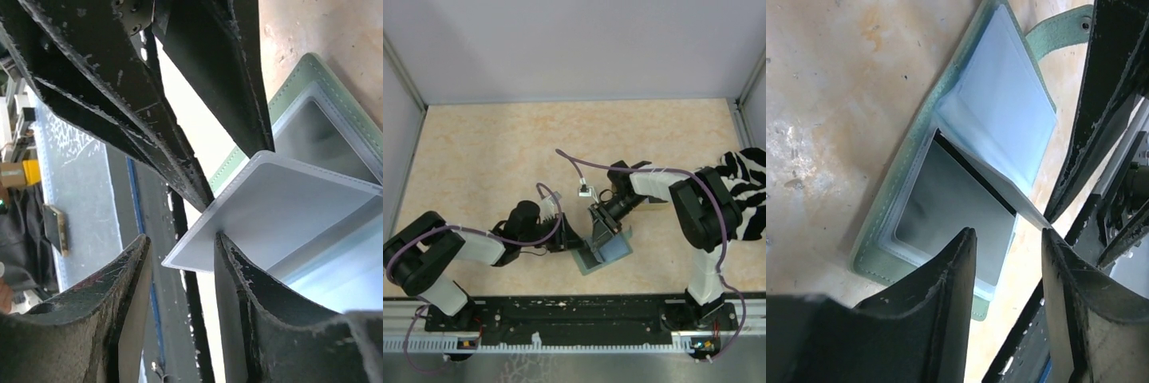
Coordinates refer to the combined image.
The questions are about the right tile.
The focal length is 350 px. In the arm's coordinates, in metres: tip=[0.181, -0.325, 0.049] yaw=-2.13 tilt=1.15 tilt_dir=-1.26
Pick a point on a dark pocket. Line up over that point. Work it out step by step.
Dark pocket: pixel (943, 203)
Going straight down, the gripper lands at: (939, 225)
Error right in the picture ≈ -0.008 m
Error up in the picture ≈ 0.013 m
Picture right, in the arm's axes = (cos(yaw), sin(yaw)) = (cos(-2.13), sin(-2.13)) = (-0.531, -0.848)
Picture up, in the arm's axes = (-sin(yaw), cos(yaw)) = (0.848, -0.531)
Move = error right · picture right + error up · picture up = -0.008 · (-0.531, -0.848) + 0.013 · (0.848, -0.531) = (0.015, 0.000) m
New position = tip + move = (0.181, -0.325) + (0.015, 0.000) = (0.196, -0.325) m
Length of the move = √(0.015² + 0.000²) = 0.015 m
Lined up before moving (within 0.02 m)? 0.015 < 0.02, so yes
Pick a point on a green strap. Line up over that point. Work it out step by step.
Green strap: pixel (1059, 24)
Going straight down, the gripper lands at: (939, 225)
Error right in the picture ≈ 0.077 m
Error up in the picture ≈ 0.116 m
Picture right, in the arm's axes = (cos(yaw), sin(yaw)) = (cos(-2.13), sin(-2.13)) = (-0.531, -0.848)
Picture up, in the arm's axes = (-sin(yaw), cos(yaw)) = (0.848, -0.531)
Move = error right · picture right + error up · picture up = 0.077 · (-0.531, -0.848) + 0.116 · (0.848, -0.531) = (0.057, -0.127) m
New position = tip + move = (0.181, -0.325) + (0.057, -0.127) = (0.238, -0.452) m
Length of the move = √(0.057² + (-0.127)²) = 0.139 m
Lined up before moving (within 0.02 m)? 0.139 ≥ 0.02, so no
